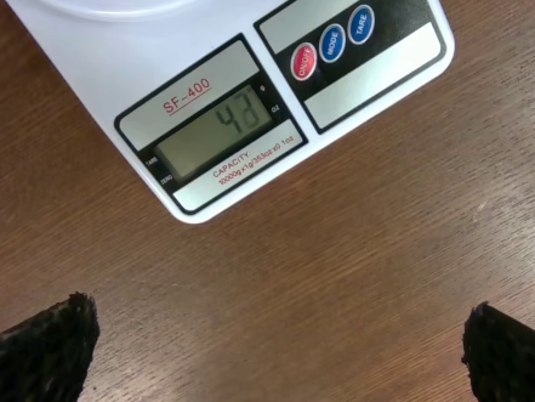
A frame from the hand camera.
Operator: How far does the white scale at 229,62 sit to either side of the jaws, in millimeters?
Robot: Roughly 24 millimeters left.
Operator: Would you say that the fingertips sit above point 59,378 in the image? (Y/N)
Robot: Y.
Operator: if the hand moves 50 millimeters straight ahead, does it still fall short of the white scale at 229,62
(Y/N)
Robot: Y
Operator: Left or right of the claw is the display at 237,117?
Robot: That's left.
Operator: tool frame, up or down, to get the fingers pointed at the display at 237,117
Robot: It's up in the gripper's frame.
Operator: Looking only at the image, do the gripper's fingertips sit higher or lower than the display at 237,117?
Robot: The gripper's fingertips are lower in the image.
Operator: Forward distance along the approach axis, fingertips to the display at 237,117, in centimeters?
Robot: Something like 10.0 centimeters.
